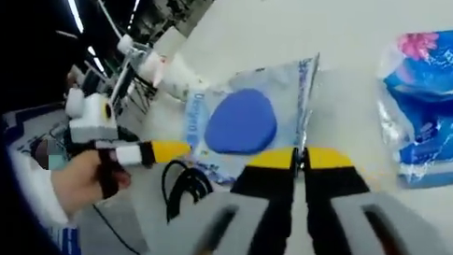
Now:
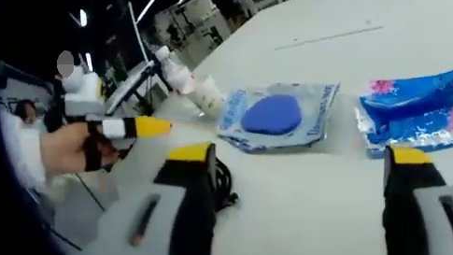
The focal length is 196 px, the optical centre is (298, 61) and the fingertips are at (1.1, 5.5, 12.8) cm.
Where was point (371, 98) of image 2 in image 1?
[406, 79]
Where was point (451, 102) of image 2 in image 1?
out of view
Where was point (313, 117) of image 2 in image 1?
[292, 120]
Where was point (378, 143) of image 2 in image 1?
[419, 163]
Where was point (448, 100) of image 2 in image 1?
out of view
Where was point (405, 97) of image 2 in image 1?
out of view
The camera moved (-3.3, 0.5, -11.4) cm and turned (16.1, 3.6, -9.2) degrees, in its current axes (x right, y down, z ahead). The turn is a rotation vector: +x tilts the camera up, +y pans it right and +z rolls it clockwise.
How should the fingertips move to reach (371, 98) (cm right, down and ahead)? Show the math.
Match in image 1: (406, 79)
Lens distortion: large, but it has little effect on this depth
Without the rotation = (406, 79) rotated by (-16.1, -3.6, 9.2) degrees = (389, 153)
Shift in y = 153 - 98 = 55 px
Pixels from centre = 153 - 61 = 92 px
Depth = (focal length * move down - pixels from centre * move ahead) / shift = (196 * 0.5 - 92 * (-11.4)) / 55 = (98 - (-1048.8)) / 55 = 1146.8 / 55 = 20.9 cm
Right of the camera ≈ 8.3 cm
Down from the camera ≈ 4.2 cm
Offset = (right, down, depth) - fingertips = (8.3, 4.2, 20.9) - (1.1, 5.5, 12.8) = (7.2, -1.3, 8.1) cm
Between the fingers? no
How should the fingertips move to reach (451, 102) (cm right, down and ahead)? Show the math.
Match in image 1: out of view, so can't triangulate
Depth by eye ≈ 16.6 cm
Right of the camera ≈ 17.1 cm
Down from the camera ≈ 4.6 cm
Offset = (right, down, depth) - fingertips = (17.1, 4.6, 16.6) - (1.1, 5.5, 12.8) = (16.0, -0.9, 3.8) cm
Between the fingers? no
